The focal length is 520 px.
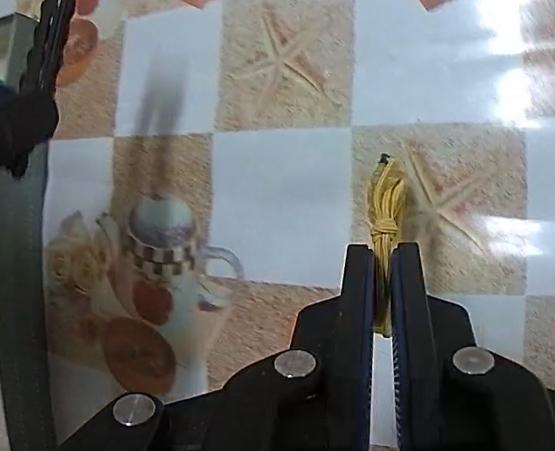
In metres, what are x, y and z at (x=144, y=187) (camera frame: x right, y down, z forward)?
(-0.066, -0.017, 0.250)

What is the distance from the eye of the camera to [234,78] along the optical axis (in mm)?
224

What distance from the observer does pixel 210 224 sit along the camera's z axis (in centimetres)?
23.0

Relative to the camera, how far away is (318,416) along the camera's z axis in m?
0.077

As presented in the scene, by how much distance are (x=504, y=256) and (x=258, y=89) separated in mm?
122

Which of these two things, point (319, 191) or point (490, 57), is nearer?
point (490, 57)

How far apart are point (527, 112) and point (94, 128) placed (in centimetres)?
21.7

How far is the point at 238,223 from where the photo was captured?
0.223 m

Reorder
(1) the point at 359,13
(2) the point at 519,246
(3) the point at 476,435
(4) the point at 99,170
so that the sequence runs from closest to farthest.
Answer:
(3) the point at 476,435, (2) the point at 519,246, (1) the point at 359,13, (4) the point at 99,170

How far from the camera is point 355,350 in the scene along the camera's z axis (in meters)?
0.088

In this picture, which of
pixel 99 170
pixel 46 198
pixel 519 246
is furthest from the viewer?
pixel 46 198

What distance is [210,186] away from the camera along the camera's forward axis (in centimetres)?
23.0

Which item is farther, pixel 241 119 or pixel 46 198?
pixel 46 198

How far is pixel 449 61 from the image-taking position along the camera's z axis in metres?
0.177

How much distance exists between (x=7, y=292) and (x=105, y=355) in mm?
68

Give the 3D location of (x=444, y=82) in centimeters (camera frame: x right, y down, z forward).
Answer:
(6.1, -5.2, 17.8)

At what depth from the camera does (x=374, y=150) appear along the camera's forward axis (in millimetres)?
192

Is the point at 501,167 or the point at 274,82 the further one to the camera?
the point at 274,82

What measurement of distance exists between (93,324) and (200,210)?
9.9 centimetres

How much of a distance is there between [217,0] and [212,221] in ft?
0.339

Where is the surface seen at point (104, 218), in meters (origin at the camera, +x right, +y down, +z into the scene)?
(-0.092, -0.001, 0.264)

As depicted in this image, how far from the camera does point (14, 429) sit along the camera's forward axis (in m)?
0.267

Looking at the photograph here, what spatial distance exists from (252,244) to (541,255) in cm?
11.5
